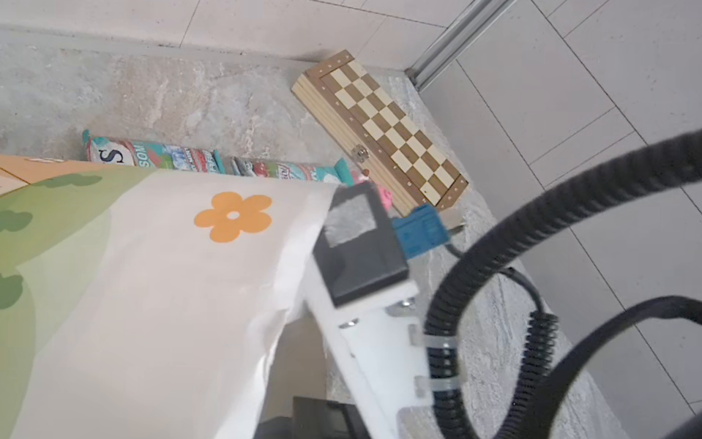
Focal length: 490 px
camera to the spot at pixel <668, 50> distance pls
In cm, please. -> 75
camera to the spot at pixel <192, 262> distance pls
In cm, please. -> 14
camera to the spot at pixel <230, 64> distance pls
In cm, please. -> 60
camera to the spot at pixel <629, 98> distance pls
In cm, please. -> 78
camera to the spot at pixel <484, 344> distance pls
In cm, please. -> 63
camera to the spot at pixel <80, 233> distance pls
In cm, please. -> 14
